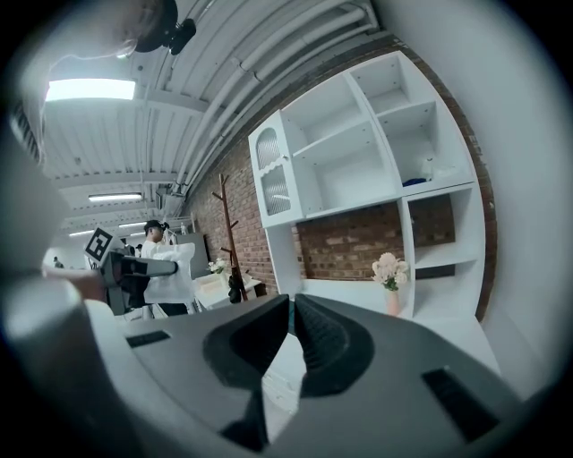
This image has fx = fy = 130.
Comparing how far the spot at pixel (281,167) and the spot at pixel (197,243) are from the camera, the nearer is the spot at pixel (281,167).
The extra depth of the spot at pixel (269,239) over the spot at pixel (302,339) is 73 cm.
Depth comparison of the spot at pixel (368,122) and the spot at pixel (196,173): the farther is the spot at pixel (196,173).
The spot at pixel (251,218) is at a depth of 141 cm.
The spot at pixel (281,167) and the spot at pixel (196,173) are 219 cm apart.
distance from the spot at pixel (251,218) to the spot at pixel (368,122) is roughly 128 cm
